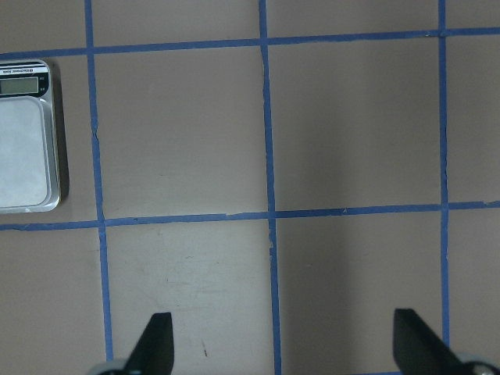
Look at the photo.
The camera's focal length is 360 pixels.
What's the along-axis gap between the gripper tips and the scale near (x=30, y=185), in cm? Looks like 31.6 cm.
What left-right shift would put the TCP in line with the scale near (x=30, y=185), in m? Around 0.306 m left.
